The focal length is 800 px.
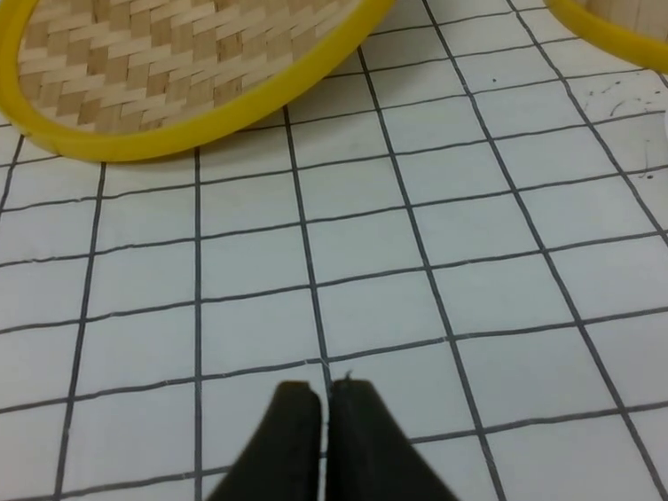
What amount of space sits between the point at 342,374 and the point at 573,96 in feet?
0.67

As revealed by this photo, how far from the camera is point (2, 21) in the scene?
1.586 feet

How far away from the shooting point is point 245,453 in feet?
0.30

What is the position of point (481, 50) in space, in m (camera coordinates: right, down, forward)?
(0.082, -0.112, 0.448)

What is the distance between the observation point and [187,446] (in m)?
0.28

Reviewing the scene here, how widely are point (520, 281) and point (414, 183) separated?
0.07m

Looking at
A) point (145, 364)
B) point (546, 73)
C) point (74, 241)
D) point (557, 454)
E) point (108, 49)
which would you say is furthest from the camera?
point (108, 49)

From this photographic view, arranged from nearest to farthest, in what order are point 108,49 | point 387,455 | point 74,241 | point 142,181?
point 387,455
point 74,241
point 142,181
point 108,49

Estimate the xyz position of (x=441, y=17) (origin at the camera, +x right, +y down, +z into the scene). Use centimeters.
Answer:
(6.4, -14.0, 48.0)

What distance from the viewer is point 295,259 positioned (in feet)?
1.11

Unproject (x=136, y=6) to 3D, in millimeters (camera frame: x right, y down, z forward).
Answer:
(-122, -151, 489)

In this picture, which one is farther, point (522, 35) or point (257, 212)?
point (522, 35)

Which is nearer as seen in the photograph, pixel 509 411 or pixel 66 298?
pixel 509 411

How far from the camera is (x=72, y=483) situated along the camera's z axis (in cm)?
26.8

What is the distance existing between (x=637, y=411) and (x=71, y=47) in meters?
0.37

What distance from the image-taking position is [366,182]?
0.37 m

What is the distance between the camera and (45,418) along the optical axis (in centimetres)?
28.8

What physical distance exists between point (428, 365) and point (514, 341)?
0.03 metres

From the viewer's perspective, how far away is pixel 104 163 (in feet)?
1.31

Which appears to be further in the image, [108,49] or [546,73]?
[108,49]

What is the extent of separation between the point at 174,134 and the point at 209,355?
12.2 centimetres

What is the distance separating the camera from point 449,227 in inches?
13.56

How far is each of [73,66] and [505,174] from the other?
10.16 inches
